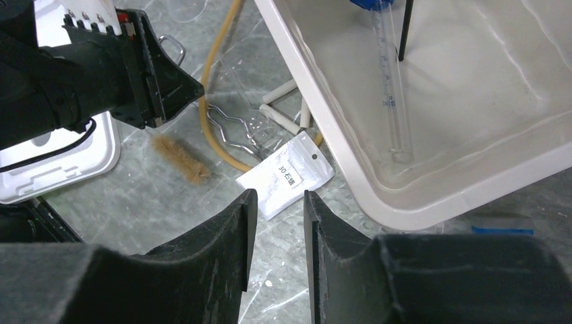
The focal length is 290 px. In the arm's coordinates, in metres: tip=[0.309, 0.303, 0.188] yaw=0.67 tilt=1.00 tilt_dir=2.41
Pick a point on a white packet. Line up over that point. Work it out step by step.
White packet: pixel (287, 177)
Where the gripper would land: (328, 195)
Gap right in the image ≈ -0.040 m
Gap up in the image ≈ 0.019 m
Image right, in the arm's axes = (cos(yaw), sin(yaw)) = (cos(0.67), sin(0.67)) = (0.784, 0.621)
Image up, in the arm's axes = (-sin(yaw), cos(yaw)) = (-0.621, 0.784)
Move = gap right · image right + gap up · image up = -0.040 · (0.784, 0.621) + 0.019 · (-0.621, 0.784) = (-0.043, -0.010) m
New position = tip + move = (0.309, 0.303) + (-0.043, -0.010) = (0.266, 0.293) m
Length of the move = √((-0.043)² + (-0.010)²) = 0.044 m
Lined up to begin with (within 0.02 m)? 0.044 ≥ 0.02, so no
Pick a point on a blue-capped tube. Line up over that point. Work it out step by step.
Blue-capped tube: pixel (391, 94)
Where the gripper would land: (328, 195)
Gap right in the image ≈ 0.070 m
Gap up in the image ≈ 0.106 m
Image right, in the arm's axes = (cos(yaw), sin(yaw)) = (cos(0.67), sin(0.67)) = (0.784, 0.621)
Image up, in the arm's axes = (-sin(yaw), cos(yaw)) = (-0.621, 0.784)
Move = gap right · image right + gap up · image up = 0.070 · (0.784, 0.621) + 0.106 · (-0.621, 0.784) = (-0.011, 0.127) m
New position = tip + move = (0.309, 0.303) + (-0.011, 0.127) = (0.298, 0.430) m
Length of the move = √((-0.011)² + 0.127²) = 0.127 m
Lined up to begin with (within 0.02 m)? 0.127 ≥ 0.02, so no
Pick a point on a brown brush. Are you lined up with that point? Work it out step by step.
Brown brush: pixel (179, 158)
Where the gripper would land: (328, 195)
Gap right in the image ≈ -0.178 m
Gap up in the image ≈ 0.043 m
Image right, in the arm's axes = (cos(yaw), sin(yaw)) = (cos(0.67), sin(0.67)) = (0.784, 0.621)
Image up, in the arm's axes = (-sin(yaw), cos(yaw)) = (-0.621, 0.784)
Move = gap right · image right + gap up · image up = -0.178 · (0.784, 0.621) + 0.043 · (-0.621, 0.784) = (-0.166, -0.077) m
New position = tip + move = (0.309, 0.303) + (-0.166, -0.077) = (0.143, 0.226) m
Length of the move = √((-0.166)² + (-0.077)²) = 0.183 m
Lined up (within 0.02 m)? 0.183 ≥ 0.02, so no
